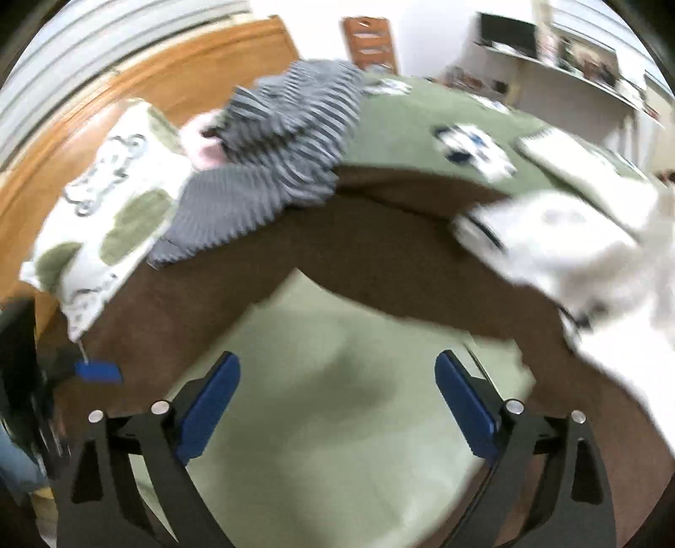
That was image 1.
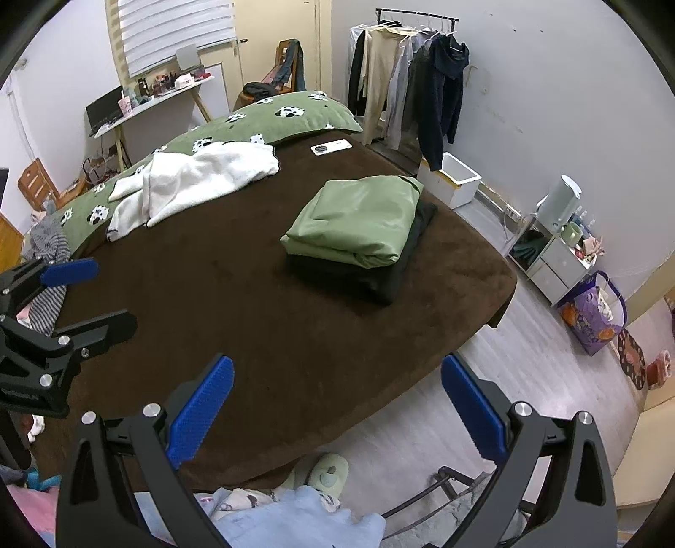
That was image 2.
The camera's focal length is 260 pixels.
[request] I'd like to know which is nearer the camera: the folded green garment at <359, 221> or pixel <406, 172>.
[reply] folded green garment at <359, 221>
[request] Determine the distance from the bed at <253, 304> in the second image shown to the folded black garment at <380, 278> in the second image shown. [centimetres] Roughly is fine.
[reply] 31
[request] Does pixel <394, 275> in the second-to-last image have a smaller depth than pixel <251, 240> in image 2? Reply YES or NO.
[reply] YES.
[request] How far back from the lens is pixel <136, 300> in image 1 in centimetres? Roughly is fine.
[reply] 39
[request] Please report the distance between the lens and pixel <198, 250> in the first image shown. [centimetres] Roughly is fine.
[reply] 43
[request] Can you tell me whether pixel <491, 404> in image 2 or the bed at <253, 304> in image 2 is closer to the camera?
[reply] pixel <491, 404> in image 2
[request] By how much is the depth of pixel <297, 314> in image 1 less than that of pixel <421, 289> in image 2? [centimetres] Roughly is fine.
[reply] 32
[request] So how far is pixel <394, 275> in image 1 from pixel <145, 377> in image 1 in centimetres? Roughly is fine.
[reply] 39
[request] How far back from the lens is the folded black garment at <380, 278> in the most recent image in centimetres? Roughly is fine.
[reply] 56
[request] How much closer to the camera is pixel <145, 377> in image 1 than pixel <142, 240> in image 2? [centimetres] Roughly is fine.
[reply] 44
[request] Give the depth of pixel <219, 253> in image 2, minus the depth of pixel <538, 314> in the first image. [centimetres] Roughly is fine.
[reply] 45
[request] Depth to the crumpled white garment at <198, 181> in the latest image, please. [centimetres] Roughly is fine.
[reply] 84
